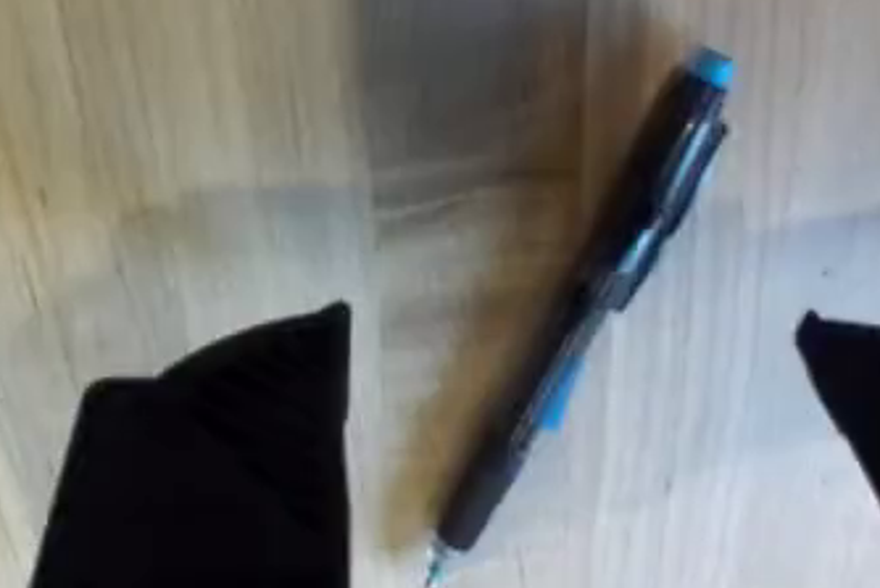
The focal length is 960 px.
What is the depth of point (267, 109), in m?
0.204
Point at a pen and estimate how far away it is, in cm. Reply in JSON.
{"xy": [683, 133], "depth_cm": 20.0}
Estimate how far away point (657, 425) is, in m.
0.242
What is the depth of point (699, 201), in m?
0.216
